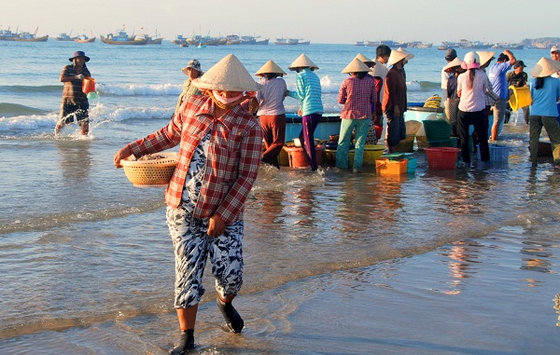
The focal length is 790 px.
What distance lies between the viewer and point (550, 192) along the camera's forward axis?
1052 centimetres

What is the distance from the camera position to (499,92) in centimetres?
1525

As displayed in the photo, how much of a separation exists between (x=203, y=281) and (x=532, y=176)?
23.4ft

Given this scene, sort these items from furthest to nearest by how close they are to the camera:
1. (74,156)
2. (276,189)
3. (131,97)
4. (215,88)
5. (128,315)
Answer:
(131,97) → (74,156) → (276,189) → (128,315) → (215,88)

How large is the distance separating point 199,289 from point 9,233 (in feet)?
12.4

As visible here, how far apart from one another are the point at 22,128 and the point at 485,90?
1168 centimetres

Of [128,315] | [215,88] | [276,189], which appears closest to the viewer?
[215,88]

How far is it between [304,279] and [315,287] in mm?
261

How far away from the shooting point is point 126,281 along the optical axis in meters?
6.29

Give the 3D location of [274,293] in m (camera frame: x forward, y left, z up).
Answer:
(6.10, 0.04, -0.89)

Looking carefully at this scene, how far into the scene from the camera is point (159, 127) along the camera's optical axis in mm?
20688

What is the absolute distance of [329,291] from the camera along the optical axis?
6133 mm

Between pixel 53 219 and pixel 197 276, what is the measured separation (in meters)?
4.22

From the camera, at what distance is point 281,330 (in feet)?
17.4

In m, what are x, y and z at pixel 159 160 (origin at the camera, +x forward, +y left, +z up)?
(5.08, 0.77, 0.11)

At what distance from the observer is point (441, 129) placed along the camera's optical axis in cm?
1332

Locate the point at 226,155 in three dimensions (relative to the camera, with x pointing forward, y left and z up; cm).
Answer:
(467, 32, 13)

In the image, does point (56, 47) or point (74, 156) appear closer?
point (74, 156)

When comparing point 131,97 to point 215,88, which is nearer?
point 215,88

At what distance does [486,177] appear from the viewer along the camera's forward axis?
1177cm

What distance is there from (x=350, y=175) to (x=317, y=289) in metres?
5.74

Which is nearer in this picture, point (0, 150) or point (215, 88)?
point (215, 88)

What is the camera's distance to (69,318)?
5441 mm
